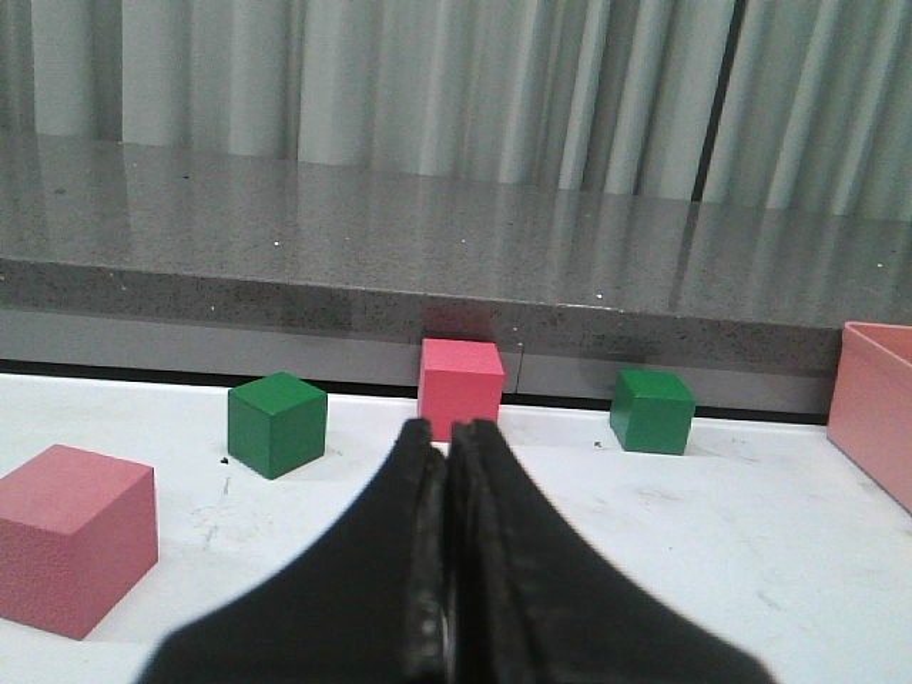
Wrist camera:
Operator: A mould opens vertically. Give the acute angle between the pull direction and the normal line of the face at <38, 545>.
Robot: Roughly 89 deg
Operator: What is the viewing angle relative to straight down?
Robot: Roughly 68 deg
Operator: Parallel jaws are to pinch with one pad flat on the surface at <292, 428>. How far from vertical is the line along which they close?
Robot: Roughly 89 deg
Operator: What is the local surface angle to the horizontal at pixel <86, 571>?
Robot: Roughly 90 deg
